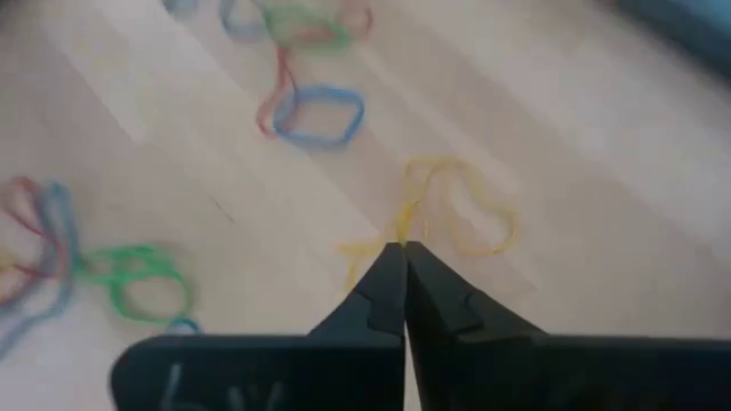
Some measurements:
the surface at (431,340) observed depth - 0.073 metres
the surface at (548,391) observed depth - 0.035 metres
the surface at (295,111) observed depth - 0.288 metres
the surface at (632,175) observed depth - 0.247 metres
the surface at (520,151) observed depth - 0.260 metres
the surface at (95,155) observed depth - 0.301 metres
